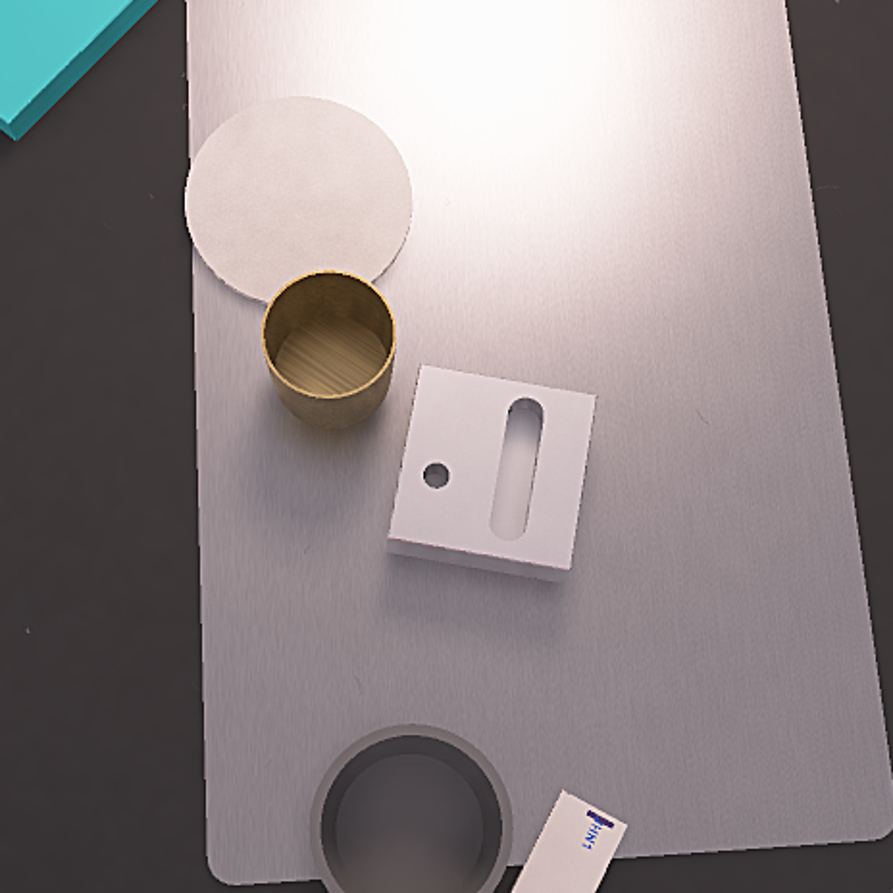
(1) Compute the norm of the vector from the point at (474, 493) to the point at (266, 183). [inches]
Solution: Approx. 6.4 inches.
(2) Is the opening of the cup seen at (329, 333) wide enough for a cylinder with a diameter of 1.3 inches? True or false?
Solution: True.
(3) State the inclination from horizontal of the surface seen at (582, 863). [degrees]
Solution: Approx. 0°.
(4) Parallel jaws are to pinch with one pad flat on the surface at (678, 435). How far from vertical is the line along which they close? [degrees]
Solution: Approx. 0°.
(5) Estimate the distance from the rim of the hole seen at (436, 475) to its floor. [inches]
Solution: Approx. 0.7 inches.
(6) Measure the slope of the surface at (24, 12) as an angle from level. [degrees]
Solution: Approx. 0°.
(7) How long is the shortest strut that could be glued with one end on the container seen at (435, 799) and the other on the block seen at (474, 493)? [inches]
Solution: Approx. 2.6 inches.
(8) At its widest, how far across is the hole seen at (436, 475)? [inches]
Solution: Approx. 0.4 inches.
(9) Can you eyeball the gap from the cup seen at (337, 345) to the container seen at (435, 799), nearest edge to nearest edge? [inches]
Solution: Approx. 4.8 inches.
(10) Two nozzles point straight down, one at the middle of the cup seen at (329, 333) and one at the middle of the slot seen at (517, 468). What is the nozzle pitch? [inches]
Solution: Approx. 3.4 inches.
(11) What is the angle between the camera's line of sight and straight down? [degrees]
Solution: Approx. 15°.
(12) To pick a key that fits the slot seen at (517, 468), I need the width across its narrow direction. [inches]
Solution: Approx. 0.6 inches.
